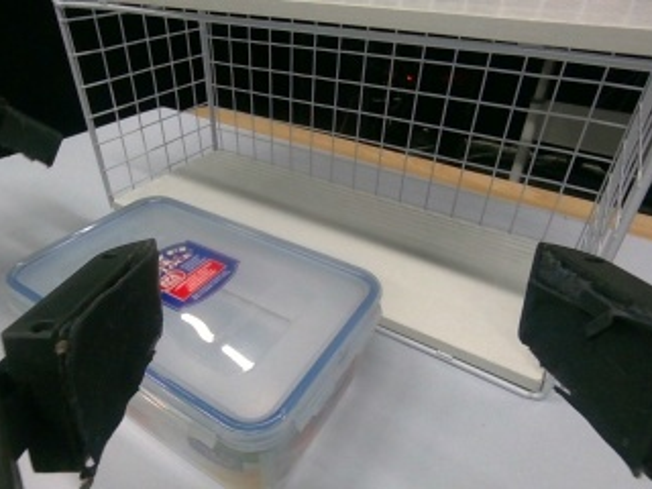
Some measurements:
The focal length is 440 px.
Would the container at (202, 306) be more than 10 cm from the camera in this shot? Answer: yes
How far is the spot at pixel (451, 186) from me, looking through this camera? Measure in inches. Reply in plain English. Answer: Looking through the camera, the spot at pixel (451, 186) is about 19.1 in away.
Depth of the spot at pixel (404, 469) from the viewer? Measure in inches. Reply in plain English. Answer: In this image, the depth of the spot at pixel (404, 469) is roughly 9.1 in.
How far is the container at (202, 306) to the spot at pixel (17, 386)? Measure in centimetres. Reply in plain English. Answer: The spot at pixel (17, 386) lies at a distance from the container at (202, 306) of about 16.7 cm.
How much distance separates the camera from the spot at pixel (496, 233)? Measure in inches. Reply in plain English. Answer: The camera sees the spot at pixel (496, 233) at a depth of 15.6 in.
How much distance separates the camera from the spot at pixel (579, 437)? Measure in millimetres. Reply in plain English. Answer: The spot at pixel (579, 437) has a depth from the camera of 253 mm.
